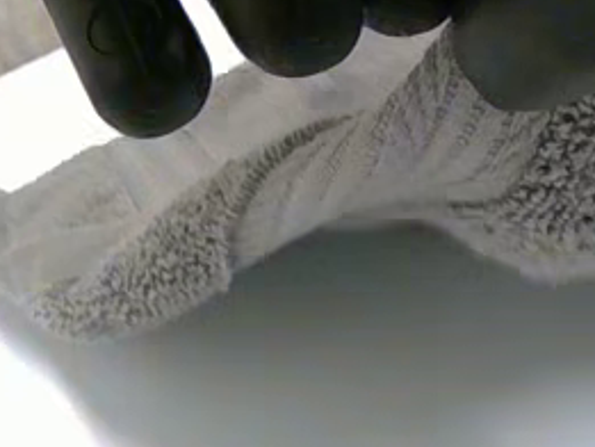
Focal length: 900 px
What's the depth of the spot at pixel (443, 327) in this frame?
Roughly 11.8 in
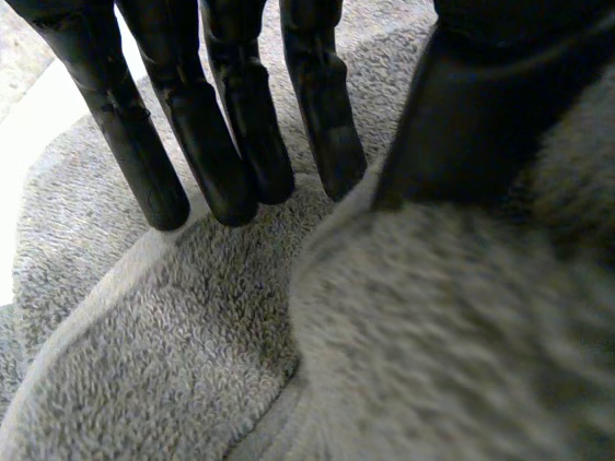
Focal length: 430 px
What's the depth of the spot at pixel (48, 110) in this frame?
Roughly 16.9 in
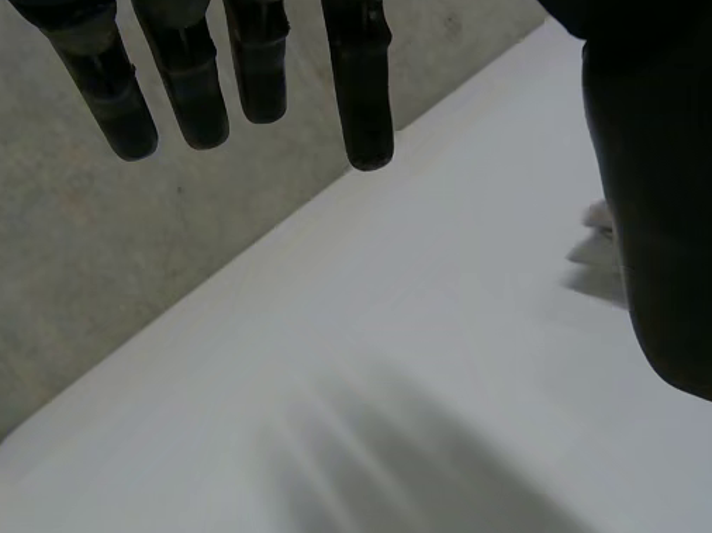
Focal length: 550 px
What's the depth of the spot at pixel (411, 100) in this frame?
Roughly 29.6 in
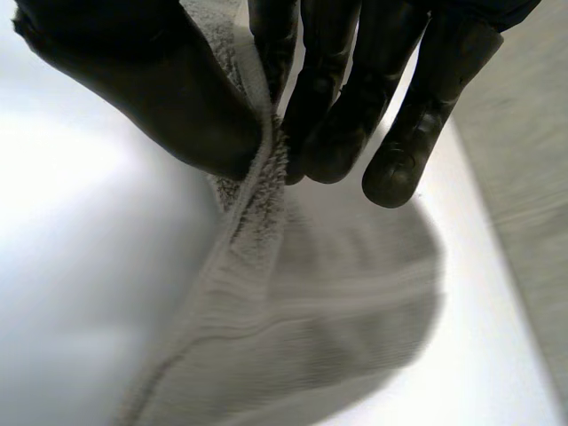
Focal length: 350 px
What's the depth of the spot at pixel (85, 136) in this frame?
Roughly 8.9 in
